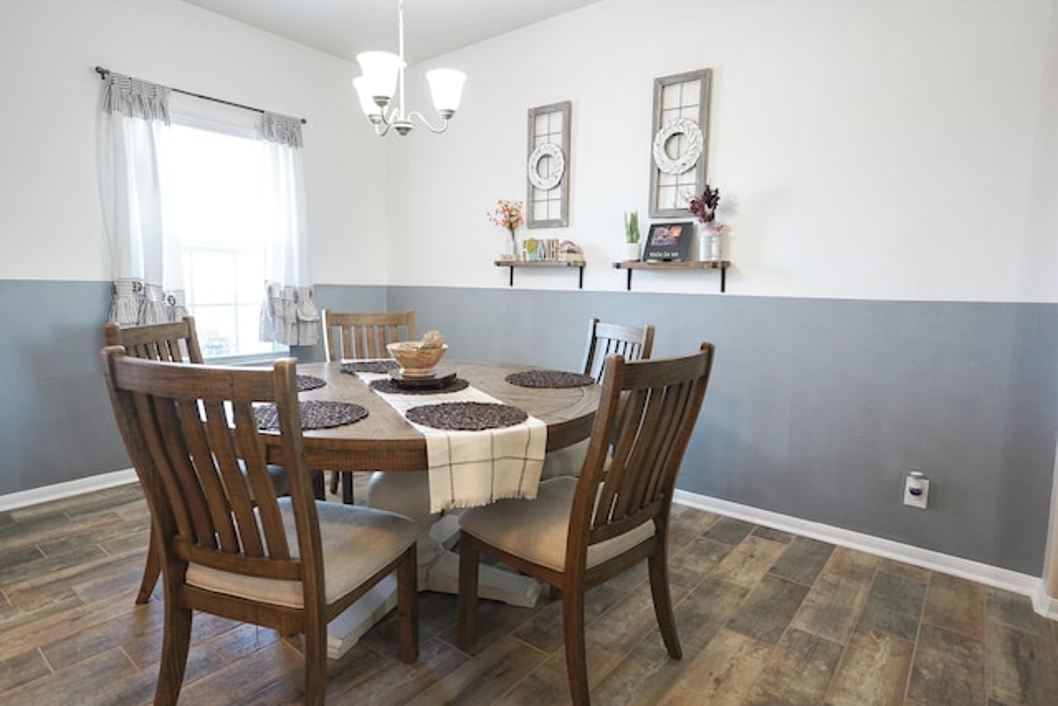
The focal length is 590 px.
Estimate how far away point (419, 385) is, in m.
2.05
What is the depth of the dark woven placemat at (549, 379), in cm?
227.3
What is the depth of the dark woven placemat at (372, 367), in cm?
248.6
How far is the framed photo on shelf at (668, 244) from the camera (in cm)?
296.7
